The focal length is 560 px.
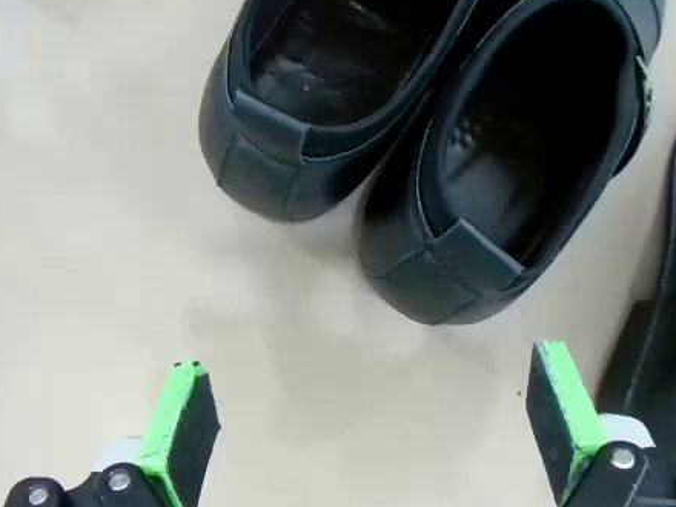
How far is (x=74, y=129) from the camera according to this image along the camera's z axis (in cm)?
24.3

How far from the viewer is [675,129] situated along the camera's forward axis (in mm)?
274

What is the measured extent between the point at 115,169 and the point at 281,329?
10.7cm

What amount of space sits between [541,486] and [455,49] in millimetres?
212

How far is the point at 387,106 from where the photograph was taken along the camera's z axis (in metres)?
0.166

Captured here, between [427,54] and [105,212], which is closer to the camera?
[427,54]

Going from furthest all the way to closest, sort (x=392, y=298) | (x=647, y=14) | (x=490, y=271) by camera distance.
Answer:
(x=647, y=14) > (x=392, y=298) > (x=490, y=271)

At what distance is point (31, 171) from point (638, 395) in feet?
1.008

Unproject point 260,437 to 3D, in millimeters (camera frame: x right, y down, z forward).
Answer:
(-36, 83, 242)

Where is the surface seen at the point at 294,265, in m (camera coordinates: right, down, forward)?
(-0.020, 0.005, 0.249)

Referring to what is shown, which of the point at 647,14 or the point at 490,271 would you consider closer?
the point at 490,271

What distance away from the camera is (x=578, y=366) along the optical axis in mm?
259

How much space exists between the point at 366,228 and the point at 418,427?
0.101m

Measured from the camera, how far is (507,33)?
17.1cm

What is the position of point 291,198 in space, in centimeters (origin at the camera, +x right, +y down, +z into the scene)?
(-1.6, -1.8, 18.4)

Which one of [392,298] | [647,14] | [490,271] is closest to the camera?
[490,271]

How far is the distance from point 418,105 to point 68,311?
0.588 ft

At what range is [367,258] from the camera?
213 mm

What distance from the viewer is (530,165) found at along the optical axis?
236 millimetres

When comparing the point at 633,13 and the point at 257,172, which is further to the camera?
the point at 633,13

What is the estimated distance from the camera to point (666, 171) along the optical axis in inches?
10.67

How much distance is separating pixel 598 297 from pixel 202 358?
196mm

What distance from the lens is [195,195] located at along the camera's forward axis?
0.247 m
